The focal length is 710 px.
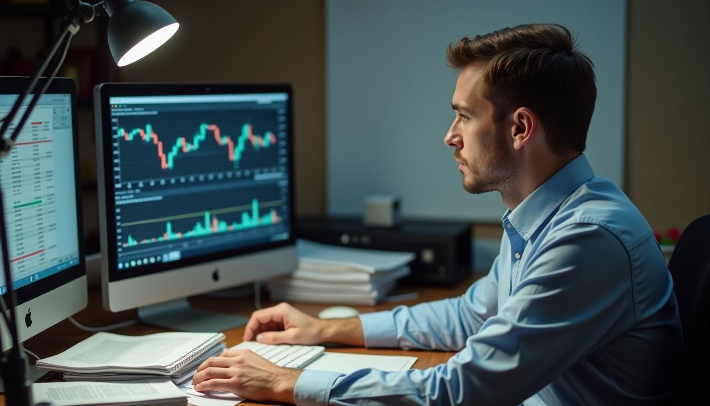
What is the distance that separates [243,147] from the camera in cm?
178

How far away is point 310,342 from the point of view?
5.01 feet

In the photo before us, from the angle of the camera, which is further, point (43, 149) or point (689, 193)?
point (689, 193)

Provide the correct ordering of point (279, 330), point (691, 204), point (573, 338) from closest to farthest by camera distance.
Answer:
1. point (573, 338)
2. point (279, 330)
3. point (691, 204)

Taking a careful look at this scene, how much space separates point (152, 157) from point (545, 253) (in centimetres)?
89

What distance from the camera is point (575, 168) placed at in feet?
4.23

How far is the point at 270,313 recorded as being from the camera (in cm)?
157

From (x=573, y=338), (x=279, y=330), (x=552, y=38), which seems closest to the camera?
(x=573, y=338)

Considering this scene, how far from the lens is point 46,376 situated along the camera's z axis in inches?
51.4

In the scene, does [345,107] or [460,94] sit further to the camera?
[345,107]

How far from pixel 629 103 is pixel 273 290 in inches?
46.8

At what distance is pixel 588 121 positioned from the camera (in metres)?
1.30

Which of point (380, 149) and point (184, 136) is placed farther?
point (380, 149)

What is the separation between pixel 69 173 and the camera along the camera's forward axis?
1.43 metres

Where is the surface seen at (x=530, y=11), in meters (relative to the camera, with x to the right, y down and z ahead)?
(0.54, -0.59, 2.19)

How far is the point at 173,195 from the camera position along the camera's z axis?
64.2 inches

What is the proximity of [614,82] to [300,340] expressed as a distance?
1252mm

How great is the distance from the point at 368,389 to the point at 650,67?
1.45m

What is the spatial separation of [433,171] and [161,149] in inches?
40.8

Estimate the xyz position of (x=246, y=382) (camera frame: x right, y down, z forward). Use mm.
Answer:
(-185, 308, 1223)

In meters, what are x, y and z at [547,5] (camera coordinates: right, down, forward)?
(0.59, -0.60, 2.18)

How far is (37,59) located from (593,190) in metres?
2.37

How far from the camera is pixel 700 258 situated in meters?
1.31
